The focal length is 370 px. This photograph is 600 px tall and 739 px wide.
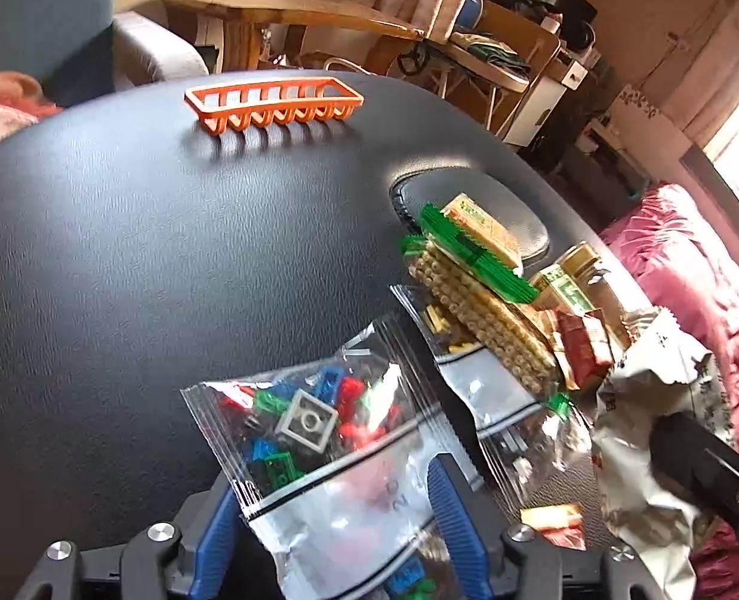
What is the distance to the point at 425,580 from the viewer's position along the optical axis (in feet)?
0.34

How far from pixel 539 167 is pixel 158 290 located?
232.5cm

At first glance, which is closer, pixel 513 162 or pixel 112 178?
pixel 112 178

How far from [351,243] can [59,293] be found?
0.16 metres

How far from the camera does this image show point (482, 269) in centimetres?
16.7

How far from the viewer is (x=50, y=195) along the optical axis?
0.16 metres

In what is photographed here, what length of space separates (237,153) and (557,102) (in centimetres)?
210.3

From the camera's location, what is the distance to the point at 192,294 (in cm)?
15.7

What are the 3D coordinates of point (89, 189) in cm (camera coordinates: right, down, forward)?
(-17.2, -7.9, 17.6)

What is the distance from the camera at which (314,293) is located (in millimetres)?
181

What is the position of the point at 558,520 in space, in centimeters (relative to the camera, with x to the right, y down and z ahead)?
(8.6, 9.1, 12.3)

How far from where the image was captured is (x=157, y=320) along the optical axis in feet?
0.47

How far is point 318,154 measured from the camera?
26.3 cm

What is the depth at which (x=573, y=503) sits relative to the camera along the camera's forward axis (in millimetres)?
156

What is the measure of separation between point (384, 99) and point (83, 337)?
390mm

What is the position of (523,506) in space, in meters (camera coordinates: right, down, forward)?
(0.077, 0.095, 0.144)

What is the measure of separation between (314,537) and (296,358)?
7.8 centimetres

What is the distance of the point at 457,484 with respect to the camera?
0.09m

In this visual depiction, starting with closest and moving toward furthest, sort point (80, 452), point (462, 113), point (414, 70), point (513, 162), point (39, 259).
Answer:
1. point (80, 452)
2. point (39, 259)
3. point (513, 162)
4. point (462, 113)
5. point (414, 70)

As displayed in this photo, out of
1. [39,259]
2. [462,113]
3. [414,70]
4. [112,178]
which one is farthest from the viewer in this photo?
[414,70]

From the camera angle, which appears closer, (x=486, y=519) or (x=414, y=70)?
(x=486, y=519)

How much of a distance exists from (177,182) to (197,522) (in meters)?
0.20
